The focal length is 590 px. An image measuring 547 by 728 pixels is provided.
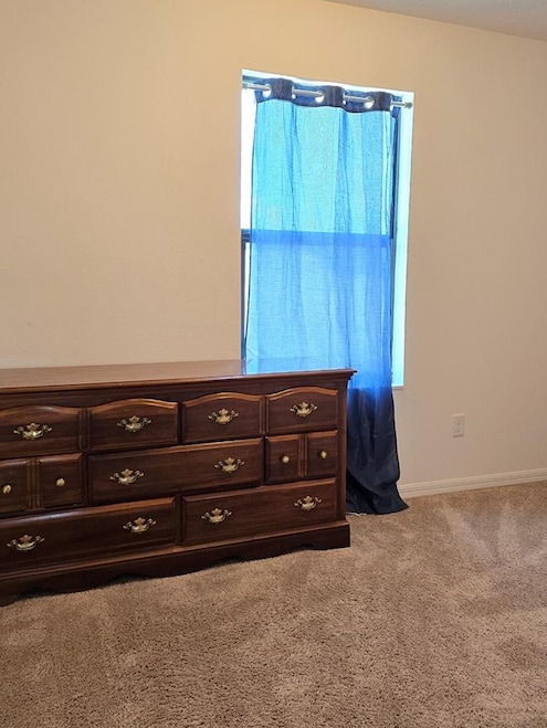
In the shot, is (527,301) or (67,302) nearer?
(67,302)

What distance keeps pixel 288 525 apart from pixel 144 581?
0.60 meters

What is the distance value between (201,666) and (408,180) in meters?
2.33

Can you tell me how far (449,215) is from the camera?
3049 millimetres

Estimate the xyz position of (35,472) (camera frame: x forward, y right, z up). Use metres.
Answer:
(2.10, -0.83, -0.38)

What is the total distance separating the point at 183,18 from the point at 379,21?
0.96 meters

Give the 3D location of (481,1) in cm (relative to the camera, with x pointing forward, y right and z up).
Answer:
(262, 95, 165)

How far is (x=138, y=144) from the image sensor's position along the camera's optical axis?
8.20ft

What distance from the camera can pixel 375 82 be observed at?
9.25 feet

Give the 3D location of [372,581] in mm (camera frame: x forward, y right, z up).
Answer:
(2264, 375, -817)

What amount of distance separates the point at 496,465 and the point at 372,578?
1.40m

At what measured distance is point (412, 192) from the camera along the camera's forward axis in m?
2.96

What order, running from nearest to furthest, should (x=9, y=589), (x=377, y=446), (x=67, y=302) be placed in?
(x=9, y=589)
(x=67, y=302)
(x=377, y=446)

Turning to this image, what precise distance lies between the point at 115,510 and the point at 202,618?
498 mm

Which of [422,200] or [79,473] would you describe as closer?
[79,473]

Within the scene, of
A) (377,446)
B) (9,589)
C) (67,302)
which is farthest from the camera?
(377,446)

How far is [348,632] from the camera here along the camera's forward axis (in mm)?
1943

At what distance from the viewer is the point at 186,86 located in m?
2.53

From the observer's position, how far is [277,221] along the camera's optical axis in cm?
272

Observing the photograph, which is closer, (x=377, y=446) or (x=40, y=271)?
(x=40, y=271)

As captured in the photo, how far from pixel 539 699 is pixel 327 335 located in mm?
1669

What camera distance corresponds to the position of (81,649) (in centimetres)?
185

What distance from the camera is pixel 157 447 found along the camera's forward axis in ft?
7.37
